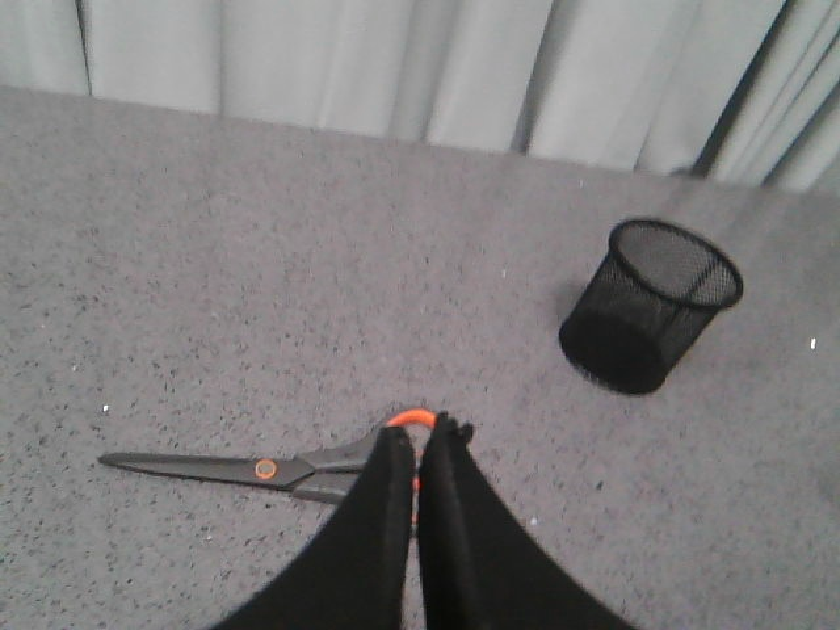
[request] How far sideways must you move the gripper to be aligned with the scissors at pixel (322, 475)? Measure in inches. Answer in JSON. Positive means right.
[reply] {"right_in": -2.0}
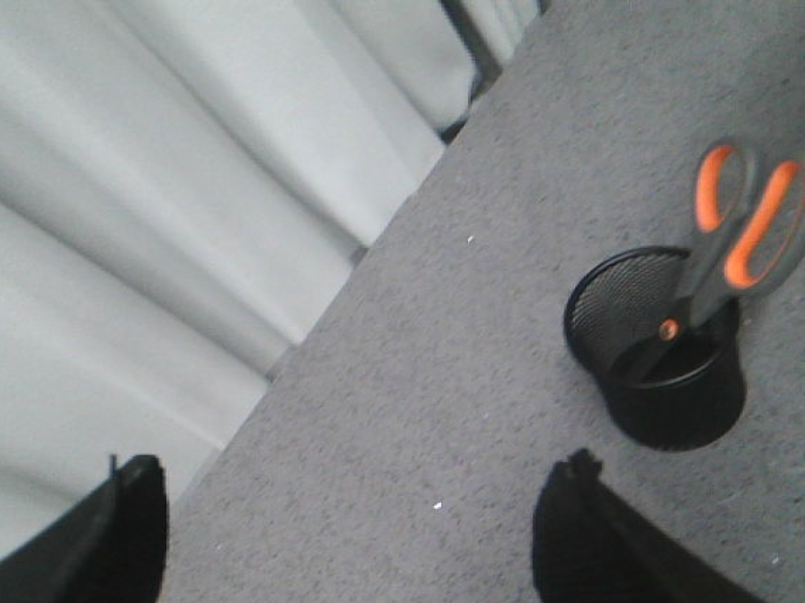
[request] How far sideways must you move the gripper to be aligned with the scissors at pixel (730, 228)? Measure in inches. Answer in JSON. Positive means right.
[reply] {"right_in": 7.5}
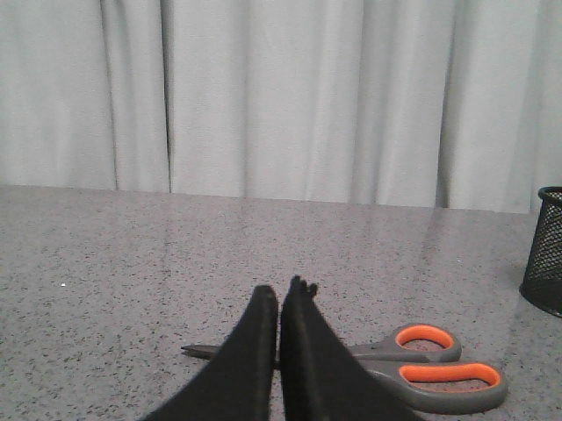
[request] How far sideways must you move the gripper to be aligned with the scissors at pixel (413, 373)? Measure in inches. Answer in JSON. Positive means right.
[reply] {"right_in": 3.3}
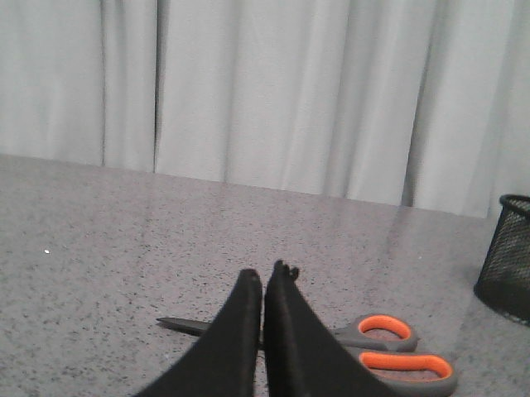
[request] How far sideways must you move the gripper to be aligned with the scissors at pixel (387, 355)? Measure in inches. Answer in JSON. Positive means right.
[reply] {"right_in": 3.3}
